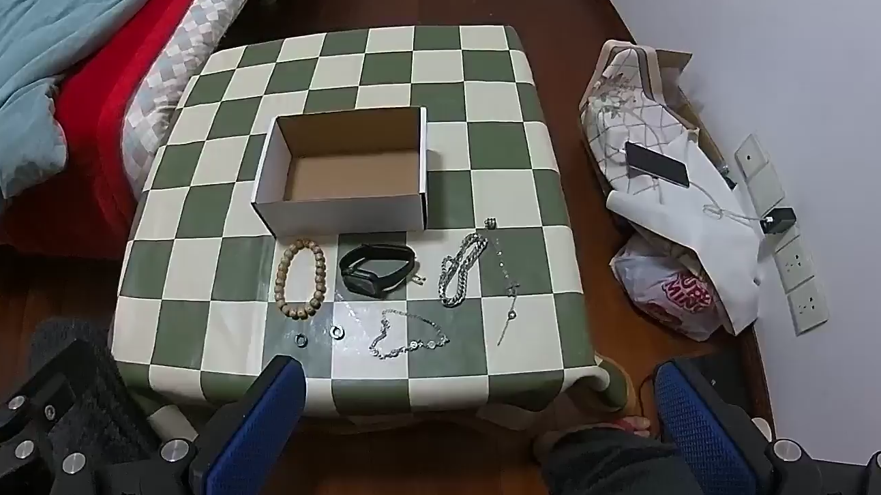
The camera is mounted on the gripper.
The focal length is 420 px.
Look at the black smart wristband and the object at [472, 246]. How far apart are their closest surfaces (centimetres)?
approximately 2.8cm
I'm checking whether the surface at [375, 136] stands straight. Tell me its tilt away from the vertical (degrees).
approximately 5°
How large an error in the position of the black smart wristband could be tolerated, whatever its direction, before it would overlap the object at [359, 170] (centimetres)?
approximately 1.9cm
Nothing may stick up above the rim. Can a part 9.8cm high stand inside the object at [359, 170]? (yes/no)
no
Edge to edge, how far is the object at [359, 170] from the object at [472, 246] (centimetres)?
approximately 3.6cm
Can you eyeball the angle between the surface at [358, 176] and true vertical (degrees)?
approximately 89°
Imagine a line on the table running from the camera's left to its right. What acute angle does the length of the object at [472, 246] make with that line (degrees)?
approximately 67°
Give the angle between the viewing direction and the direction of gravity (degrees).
approximately 27°
